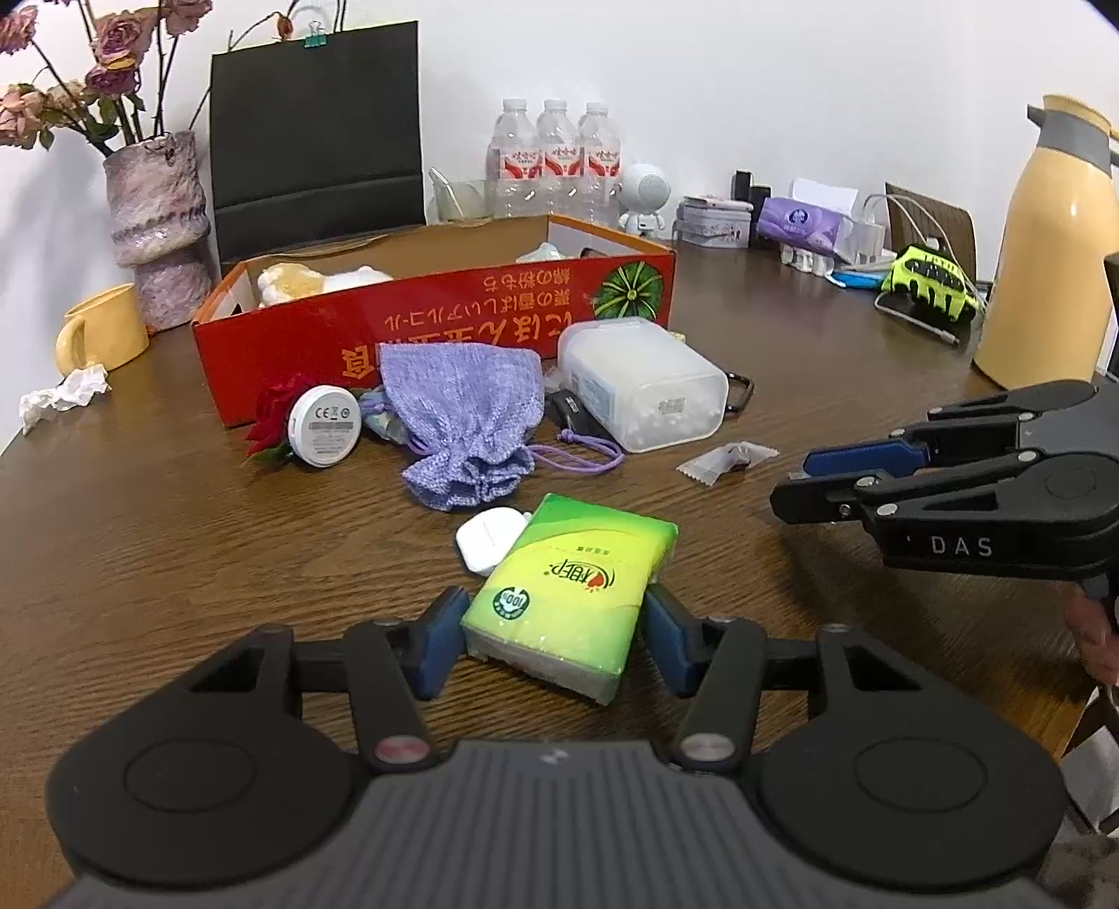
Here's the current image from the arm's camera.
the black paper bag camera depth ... 454mm
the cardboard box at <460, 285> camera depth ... 300mm
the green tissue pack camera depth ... 143mm
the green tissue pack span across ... 44mm
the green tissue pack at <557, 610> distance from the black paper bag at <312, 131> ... 594mm
